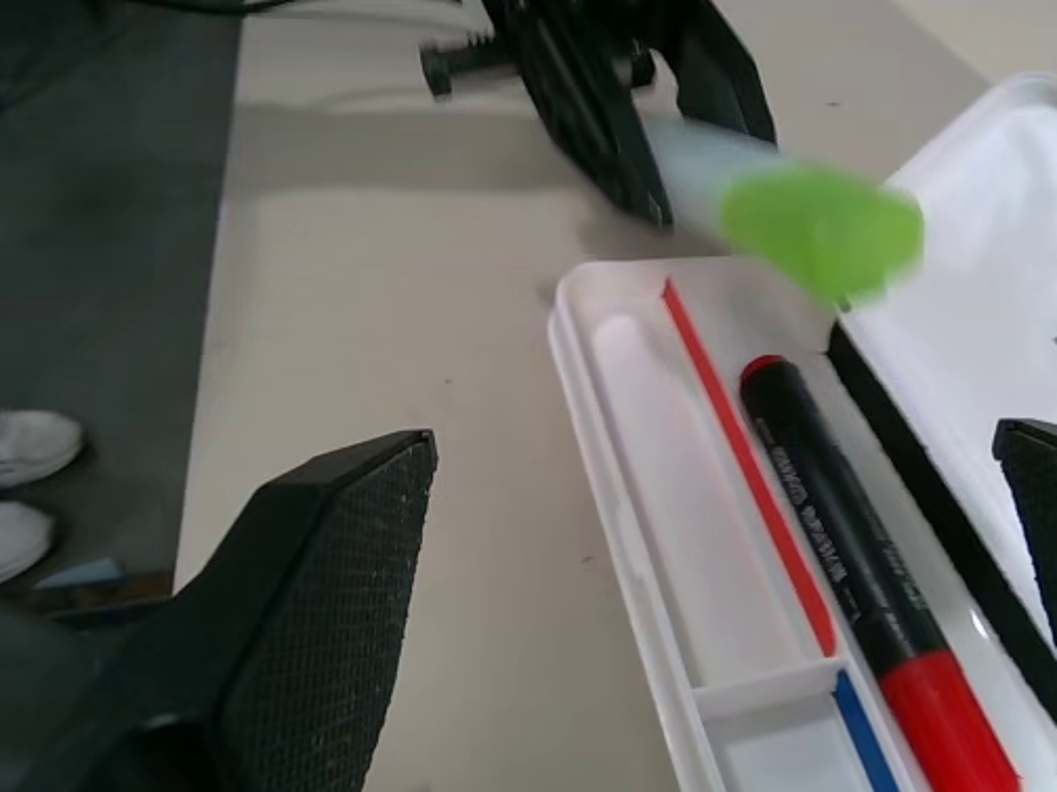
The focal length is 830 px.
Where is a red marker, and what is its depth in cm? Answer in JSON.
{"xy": [875, 589], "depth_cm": 19.8}
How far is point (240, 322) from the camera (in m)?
0.25
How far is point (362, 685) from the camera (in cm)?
7.6
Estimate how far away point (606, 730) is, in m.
0.18
